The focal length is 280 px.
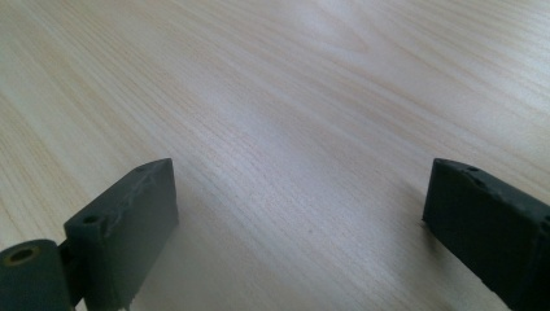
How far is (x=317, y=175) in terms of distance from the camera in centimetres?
11.4

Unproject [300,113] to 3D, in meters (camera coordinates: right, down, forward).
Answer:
(0.012, -0.019, 0.128)

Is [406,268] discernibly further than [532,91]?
No

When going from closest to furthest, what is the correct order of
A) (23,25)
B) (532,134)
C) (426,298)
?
(426,298) < (532,134) < (23,25)

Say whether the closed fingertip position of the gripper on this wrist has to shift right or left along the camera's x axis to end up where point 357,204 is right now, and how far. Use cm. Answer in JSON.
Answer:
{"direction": "right", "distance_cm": 2.3}

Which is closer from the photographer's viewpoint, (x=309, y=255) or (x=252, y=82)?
(x=309, y=255)

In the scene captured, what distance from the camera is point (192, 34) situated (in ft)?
0.497

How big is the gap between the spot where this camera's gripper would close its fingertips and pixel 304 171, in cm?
0.4

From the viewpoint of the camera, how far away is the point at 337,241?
10.2cm

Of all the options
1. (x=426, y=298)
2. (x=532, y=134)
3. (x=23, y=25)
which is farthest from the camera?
(x=23, y=25)

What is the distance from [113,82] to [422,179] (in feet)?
0.481

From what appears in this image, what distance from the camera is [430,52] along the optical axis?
14.6 centimetres

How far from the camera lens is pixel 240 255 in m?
0.099

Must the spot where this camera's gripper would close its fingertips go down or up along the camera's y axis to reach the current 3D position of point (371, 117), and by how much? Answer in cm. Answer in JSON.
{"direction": "up", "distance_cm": 2.4}

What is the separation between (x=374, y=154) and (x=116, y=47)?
140 mm

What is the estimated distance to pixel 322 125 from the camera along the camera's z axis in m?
0.125

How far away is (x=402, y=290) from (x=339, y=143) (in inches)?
2.34

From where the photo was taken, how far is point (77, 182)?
0.112m

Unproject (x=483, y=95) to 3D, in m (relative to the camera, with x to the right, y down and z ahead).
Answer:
(0.099, -0.029, 0.133)

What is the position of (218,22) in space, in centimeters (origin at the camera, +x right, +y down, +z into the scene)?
(-3.1, -7.4, 15.6)

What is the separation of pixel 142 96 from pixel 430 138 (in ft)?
0.432

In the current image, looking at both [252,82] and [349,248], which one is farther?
[252,82]

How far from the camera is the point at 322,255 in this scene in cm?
9.9

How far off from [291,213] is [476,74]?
0.386ft

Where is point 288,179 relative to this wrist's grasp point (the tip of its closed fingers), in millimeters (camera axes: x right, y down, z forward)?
(-3, 3, 0)

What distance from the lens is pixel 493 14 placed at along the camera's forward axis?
0.160 m

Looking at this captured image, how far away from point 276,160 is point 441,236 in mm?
63
